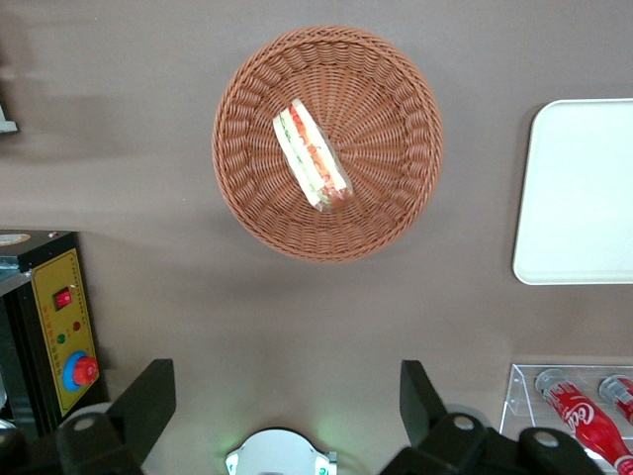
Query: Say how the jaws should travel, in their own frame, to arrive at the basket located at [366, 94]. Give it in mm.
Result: The displacement from the fingertips to the basket located at [366, 94] in the end-effector frame is 76 millimetres to the right, 188 millimetres up and 376 millimetres forward.
